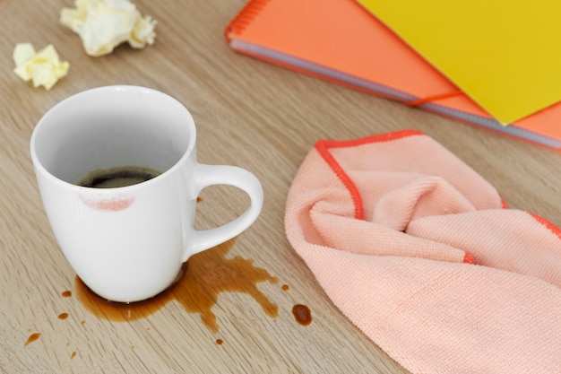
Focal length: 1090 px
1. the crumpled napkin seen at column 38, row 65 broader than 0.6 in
yes
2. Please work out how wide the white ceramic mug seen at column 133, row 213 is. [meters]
0.084 m
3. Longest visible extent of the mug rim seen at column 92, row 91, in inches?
3.2 in
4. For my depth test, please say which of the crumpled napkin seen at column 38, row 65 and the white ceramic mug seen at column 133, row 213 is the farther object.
the crumpled napkin
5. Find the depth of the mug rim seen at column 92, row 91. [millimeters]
569 mm
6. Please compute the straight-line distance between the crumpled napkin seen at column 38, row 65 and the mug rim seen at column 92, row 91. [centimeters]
16.6 cm
